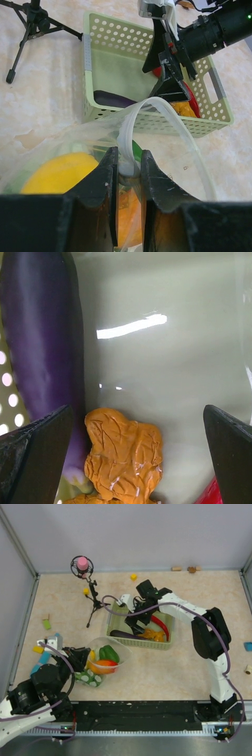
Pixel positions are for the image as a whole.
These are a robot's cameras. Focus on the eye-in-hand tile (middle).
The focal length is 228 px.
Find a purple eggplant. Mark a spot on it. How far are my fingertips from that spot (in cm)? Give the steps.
Where the fingertips would meet: pixel (138, 410), depth ≈ 14.9 cm
Purple eggplant: pixel (43, 330), depth ≈ 13.0 cm
Forward = object depth − fingertip depth = 13.0 − 14.9 = -1.9 cm
Right of the fingertips ≈ -5.4 cm
Down from the fingertips ≈ -4.8 cm
Distance = √(forward² + right² + down²) = √((-1.9)² + (-5.4)² + (-4.8)²) = 7.5 cm
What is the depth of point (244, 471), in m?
0.09
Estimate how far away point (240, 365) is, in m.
0.17
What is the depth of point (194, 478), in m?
0.20
